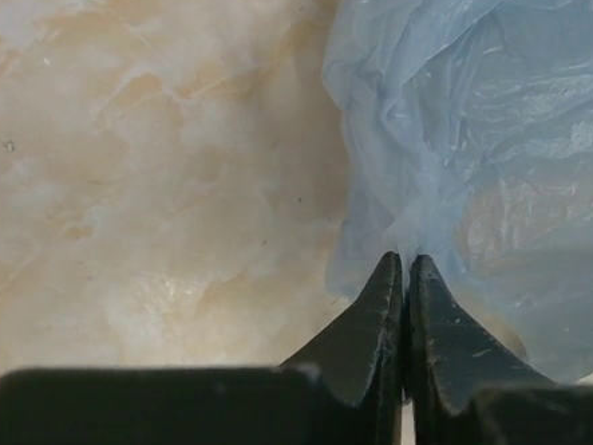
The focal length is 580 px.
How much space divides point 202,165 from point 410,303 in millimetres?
96

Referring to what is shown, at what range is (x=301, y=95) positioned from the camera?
0.192 meters

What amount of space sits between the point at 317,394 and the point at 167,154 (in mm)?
156

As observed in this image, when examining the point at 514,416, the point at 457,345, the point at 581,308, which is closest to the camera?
the point at 514,416

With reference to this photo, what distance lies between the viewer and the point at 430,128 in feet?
0.600

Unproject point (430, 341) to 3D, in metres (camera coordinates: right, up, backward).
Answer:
(0.021, -0.019, -0.090)

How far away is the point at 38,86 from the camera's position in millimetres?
170

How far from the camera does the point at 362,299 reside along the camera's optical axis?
0.113 metres

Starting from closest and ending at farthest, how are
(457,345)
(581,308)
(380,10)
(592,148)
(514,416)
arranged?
(514,416) < (457,345) < (380,10) < (592,148) < (581,308)

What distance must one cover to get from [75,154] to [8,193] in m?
0.020

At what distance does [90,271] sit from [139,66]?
6.3cm

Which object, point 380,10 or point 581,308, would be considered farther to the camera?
point 581,308

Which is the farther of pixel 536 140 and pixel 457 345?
pixel 536 140

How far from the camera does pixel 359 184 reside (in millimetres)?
175

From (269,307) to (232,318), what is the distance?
0.013 meters

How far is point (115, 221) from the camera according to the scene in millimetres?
187

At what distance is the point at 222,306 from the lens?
205mm

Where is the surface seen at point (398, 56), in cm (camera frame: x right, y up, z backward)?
(2.9, 4.8, -16.2)

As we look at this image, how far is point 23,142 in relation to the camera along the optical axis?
6.81 inches

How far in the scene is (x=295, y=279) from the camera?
0.211 meters

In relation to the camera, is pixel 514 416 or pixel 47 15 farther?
pixel 47 15

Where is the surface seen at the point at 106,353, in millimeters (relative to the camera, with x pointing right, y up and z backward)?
(-58, -41, -198)

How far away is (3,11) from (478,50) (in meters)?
0.135
